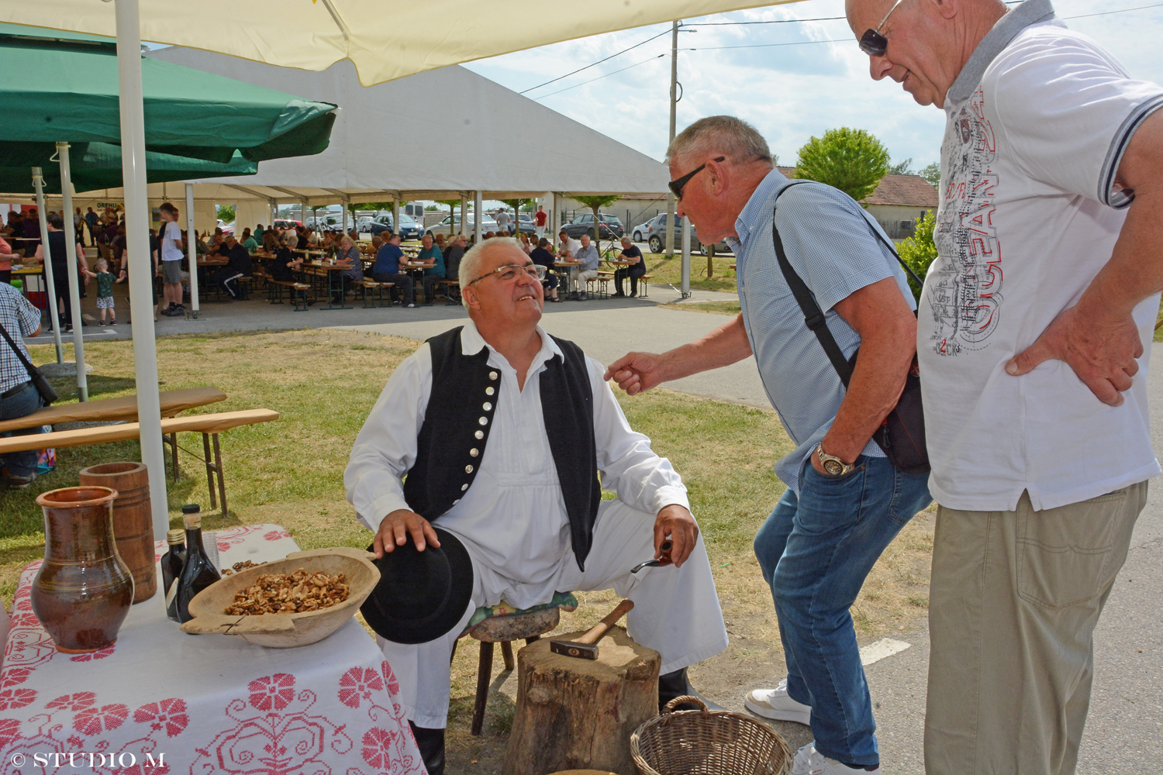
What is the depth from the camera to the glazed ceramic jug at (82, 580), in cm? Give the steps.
Opposite edges: (82, 486), (82, 652)
True size across the view ≈ 33.7 cm
Size in pixels = 652 − 486 = 166 px
Focal length ≈ 830 px
Depth = focal length × true size / size in pixels = 830 × 33.7 / 166 = 168.5 cm
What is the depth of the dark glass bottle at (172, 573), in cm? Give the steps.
Opposite edges: (181, 528), (169, 616)
True size across the view ≈ 21.7 cm
Size in pixels = √((181 − 169)² + (616 − 528)²) = 89 px
Depth = focal length × true size / size in pixels = 830 × 21.7 / 89 = 202.4 cm
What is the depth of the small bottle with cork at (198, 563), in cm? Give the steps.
Opposite edges: (194, 503), (184, 622)
True size across the view ≈ 27.9 cm
Size in pixels = √((194 − 184)² + (622 − 503)²) = 119 px
Depth = focal length × true size / size in pixels = 830 × 27.9 / 119 = 194.6 cm
